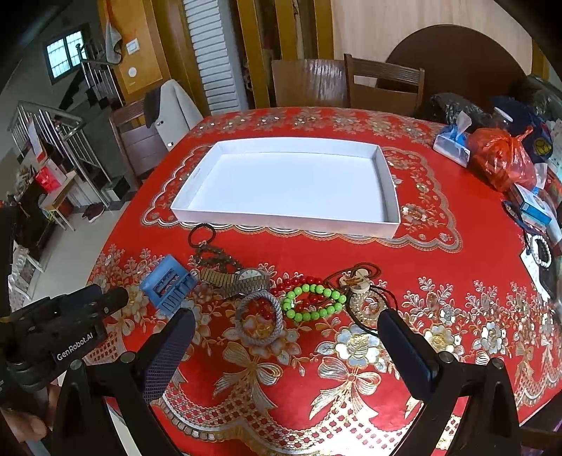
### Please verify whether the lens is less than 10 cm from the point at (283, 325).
No

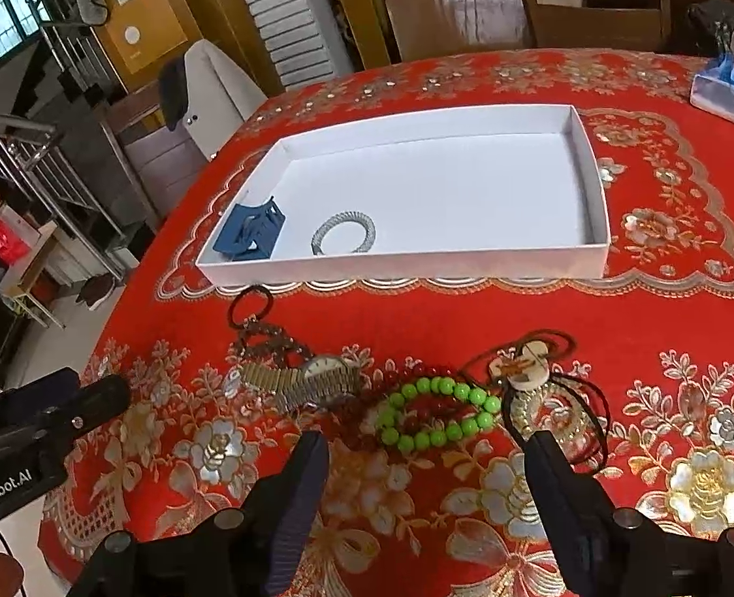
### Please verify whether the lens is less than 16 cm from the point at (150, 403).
No

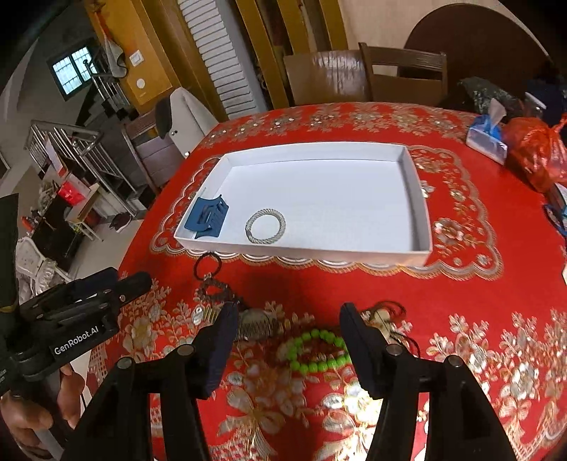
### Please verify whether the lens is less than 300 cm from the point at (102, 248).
Yes

